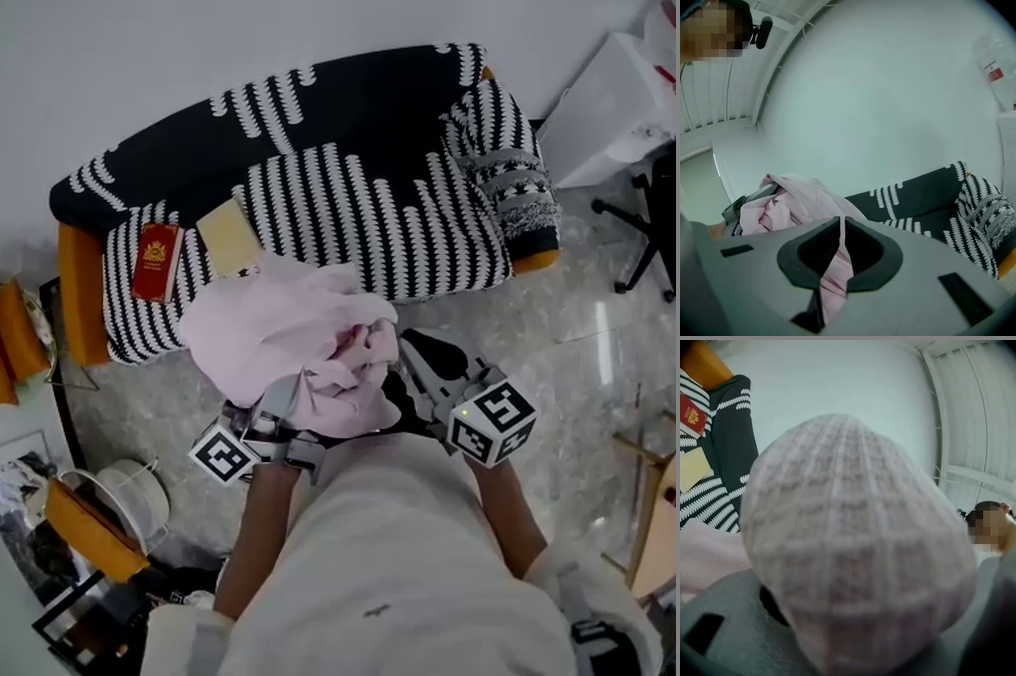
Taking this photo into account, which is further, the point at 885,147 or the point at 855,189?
the point at 855,189

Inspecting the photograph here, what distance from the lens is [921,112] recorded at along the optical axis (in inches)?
22.49

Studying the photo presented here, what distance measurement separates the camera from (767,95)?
1.272m

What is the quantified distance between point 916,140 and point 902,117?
7.61 inches

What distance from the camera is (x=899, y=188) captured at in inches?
30.20

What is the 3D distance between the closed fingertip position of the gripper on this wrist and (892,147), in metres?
0.773

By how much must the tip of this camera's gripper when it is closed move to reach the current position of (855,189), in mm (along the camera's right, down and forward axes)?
(90, 180, 928)

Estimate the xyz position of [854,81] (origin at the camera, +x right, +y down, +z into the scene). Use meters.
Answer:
(0.068, -0.759, 0.703)

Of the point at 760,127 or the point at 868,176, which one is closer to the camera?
the point at 868,176

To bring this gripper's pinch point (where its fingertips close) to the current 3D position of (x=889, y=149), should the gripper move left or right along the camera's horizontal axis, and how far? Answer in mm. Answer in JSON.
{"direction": "right", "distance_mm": 351}

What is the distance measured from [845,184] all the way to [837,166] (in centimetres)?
20.9

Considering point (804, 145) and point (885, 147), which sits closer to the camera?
point (885, 147)

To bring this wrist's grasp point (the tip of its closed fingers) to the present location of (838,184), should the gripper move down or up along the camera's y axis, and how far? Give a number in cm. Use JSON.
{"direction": "down", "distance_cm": 13.9}

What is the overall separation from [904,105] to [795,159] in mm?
1442

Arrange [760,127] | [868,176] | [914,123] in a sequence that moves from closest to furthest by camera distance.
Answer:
1. [914,123]
2. [868,176]
3. [760,127]

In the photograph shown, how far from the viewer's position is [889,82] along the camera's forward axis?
1.951 feet

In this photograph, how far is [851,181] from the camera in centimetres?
102.2

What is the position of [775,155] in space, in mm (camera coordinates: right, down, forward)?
(-1351, -230, 1592)

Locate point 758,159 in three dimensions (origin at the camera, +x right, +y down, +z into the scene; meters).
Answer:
(-1.754, -0.161, 1.512)

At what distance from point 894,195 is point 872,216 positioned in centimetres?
31.9

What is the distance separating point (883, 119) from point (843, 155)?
0.487m

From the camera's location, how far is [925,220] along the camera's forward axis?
0.601m

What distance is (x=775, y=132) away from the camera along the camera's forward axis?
4.545 ft

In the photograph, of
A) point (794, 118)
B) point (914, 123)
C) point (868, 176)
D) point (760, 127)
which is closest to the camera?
point (914, 123)

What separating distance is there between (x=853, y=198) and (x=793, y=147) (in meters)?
1.081

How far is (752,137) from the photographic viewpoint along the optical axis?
4.955ft

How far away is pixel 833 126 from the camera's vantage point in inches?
36.45
